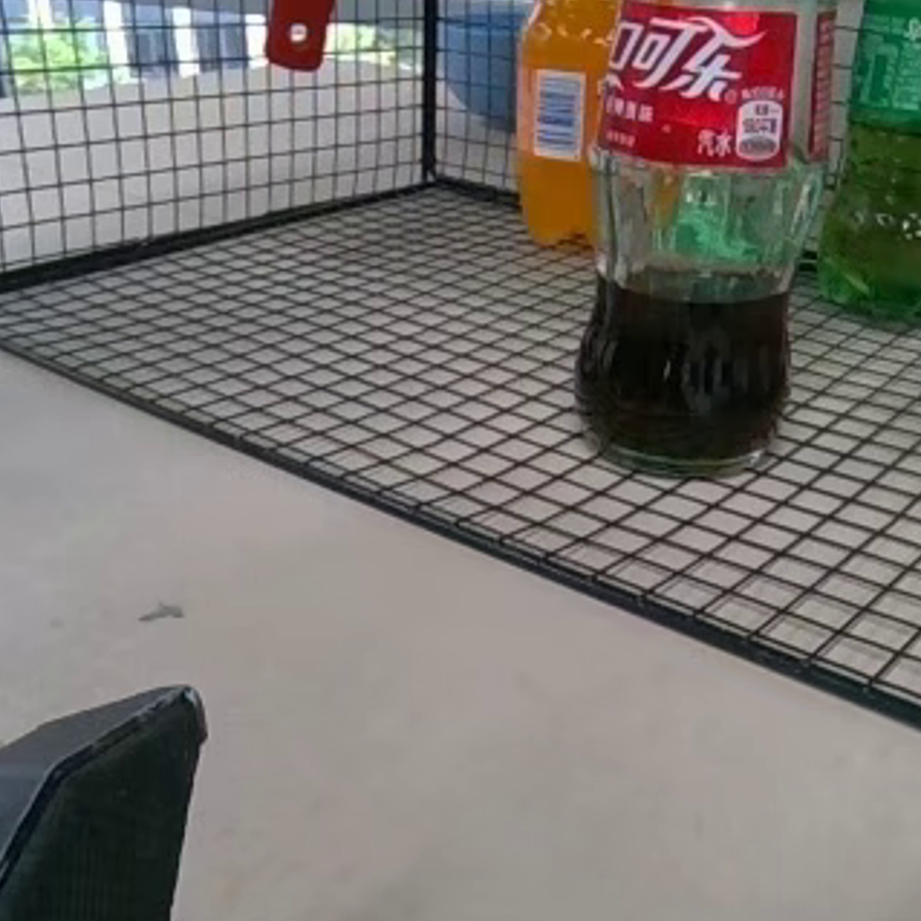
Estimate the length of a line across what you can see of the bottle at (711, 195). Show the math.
Actual size ≈ 5.3 cm
Edge pixels: (596, 186), (818, 205)
Size in pixels = √((818 − 596)² + (205 − 186)²) = 223 px
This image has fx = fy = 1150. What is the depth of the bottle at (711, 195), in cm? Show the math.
Depth = focal length × actual size ÷ size in pixels = 1150 × 5.3 ÷ 223 = 27.3 cm
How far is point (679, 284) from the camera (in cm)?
27.8
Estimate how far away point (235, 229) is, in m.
0.484
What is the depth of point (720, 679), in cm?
22.2
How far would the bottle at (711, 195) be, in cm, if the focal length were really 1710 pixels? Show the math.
Depth = focal length × actual size ÷ size in pixels = 1710 × 5.3 ÷ 223 = 40.6 cm
